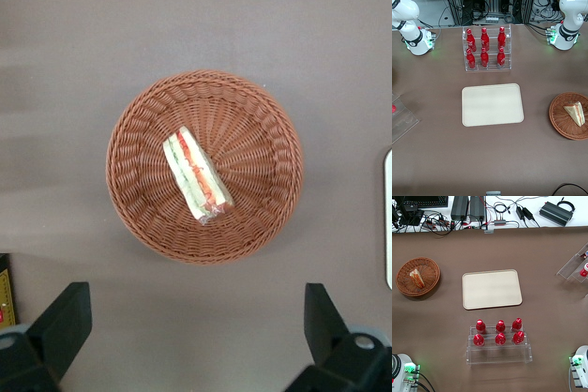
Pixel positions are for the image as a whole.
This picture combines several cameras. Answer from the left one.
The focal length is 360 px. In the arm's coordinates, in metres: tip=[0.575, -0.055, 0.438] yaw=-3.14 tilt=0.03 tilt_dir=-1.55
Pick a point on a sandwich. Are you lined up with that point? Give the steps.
Sandwich: at (196, 176)
Spot straight below the gripper: (218, 171)
Gap right in the image ≈ -0.029 m
Gap up in the image ≈ -0.002 m
Image right, in the arm's axes = (cos(yaw), sin(yaw)) = (cos(-3.14), sin(-3.14)) = (-1.000, -0.002)
Image up, in the arm's axes = (-sin(yaw), cos(yaw)) = (0.002, -1.000)
Move = gap right × image right + gap up × image up = -0.029 × (-1.000, -0.002) + (-0.002) × (0.002, -1.000) = (0.029, 0.002) m
New position = tip + move = (0.575, -0.055) + (0.029, 0.002) = (0.604, -0.053) m
Distance to move = √(0.029² + 0.002²) = 0.029 m
Lined up (within 0.02 m)? 0.029 ≥ 0.02, so no
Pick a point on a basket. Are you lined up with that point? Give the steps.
Basket: at (136, 196)
Spot straight below the gripper: (218, 171)
Gap right in the image ≈ -0.131 m
Gap up in the image ≈ -0.044 m
Image right, in the arm's axes = (cos(yaw), sin(yaw)) = (cos(-3.14), sin(-3.14)) = (-1.000, -0.002)
Image up, in the arm's axes = (-sin(yaw), cos(yaw)) = (0.002, -1.000)
Move = gap right × image right + gap up × image up = -0.131 × (-1.000, -0.002) + (-0.044) × (0.002, -1.000) = (0.131, 0.044) m
New position = tip + move = (0.575, -0.055) + (0.131, 0.044) = (0.706, -0.011) m
Distance to move = √(0.131² + 0.044²) = 0.138 m
Lined up (within 0.02 m)? 0.138 ≥ 0.02, so no
